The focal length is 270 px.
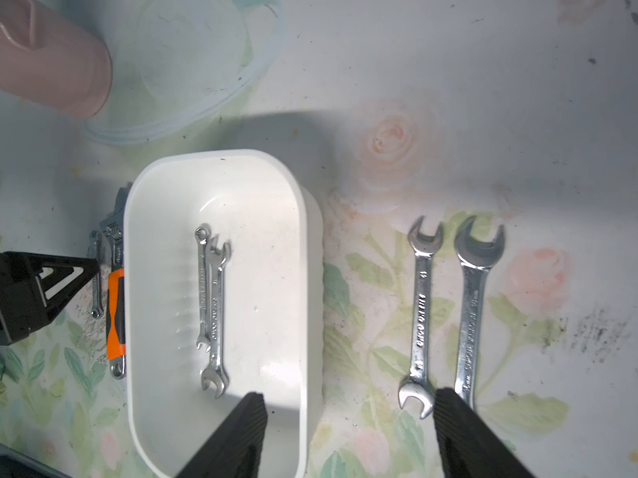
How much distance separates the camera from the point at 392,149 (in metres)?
0.225

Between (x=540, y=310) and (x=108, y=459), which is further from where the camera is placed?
(x=108, y=459)

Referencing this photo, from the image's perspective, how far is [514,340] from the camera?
192mm

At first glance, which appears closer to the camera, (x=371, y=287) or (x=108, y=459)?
(x=371, y=287)

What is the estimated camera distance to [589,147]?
0.176 meters

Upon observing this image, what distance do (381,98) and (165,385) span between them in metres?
0.314

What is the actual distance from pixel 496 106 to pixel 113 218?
410 mm

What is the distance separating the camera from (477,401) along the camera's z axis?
0.659 ft

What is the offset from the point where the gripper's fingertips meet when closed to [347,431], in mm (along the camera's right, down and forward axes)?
(18, 111, 146)

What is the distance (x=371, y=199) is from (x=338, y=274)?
0.068 metres

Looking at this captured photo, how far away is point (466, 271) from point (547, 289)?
0.185ft

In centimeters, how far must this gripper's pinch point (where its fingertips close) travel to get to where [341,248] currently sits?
15.5

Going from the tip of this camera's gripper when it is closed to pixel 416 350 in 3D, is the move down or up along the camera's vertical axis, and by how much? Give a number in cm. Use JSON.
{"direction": "down", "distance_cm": 3.3}

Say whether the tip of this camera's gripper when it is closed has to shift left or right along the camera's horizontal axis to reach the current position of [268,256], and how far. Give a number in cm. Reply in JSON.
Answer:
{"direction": "left", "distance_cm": 5.7}

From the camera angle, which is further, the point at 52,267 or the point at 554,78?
the point at 52,267

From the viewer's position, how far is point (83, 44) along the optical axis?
0.315 metres

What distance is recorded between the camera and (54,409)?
1.287 feet

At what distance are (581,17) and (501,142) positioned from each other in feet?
0.304

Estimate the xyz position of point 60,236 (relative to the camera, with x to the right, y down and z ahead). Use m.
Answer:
(-0.337, -0.003, 0.384)

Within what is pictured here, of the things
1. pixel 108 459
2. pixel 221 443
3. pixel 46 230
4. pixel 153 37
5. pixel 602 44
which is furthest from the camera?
pixel 46 230

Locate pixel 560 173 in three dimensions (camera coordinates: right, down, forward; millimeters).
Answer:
(176, -44, 182)

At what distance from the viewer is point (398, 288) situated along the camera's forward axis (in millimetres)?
224

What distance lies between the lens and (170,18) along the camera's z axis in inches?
12.42

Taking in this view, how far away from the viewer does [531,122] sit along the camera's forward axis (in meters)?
0.189

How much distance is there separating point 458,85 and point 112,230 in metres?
0.394

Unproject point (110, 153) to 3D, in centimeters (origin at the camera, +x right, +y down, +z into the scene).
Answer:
(-24.9, -9.6, 35.0)

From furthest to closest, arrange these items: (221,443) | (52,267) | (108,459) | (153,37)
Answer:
(108,459) → (153,37) → (52,267) → (221,443)
